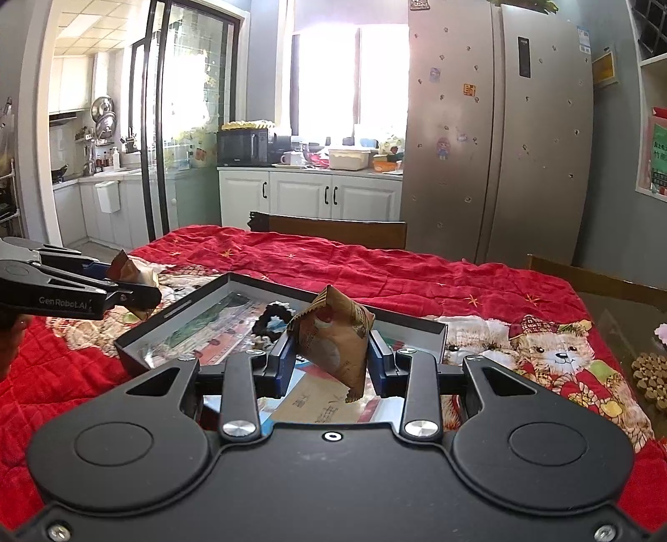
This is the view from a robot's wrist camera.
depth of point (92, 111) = 261 cm.
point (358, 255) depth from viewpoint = 62 cm.
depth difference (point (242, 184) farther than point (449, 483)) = 205 cm.
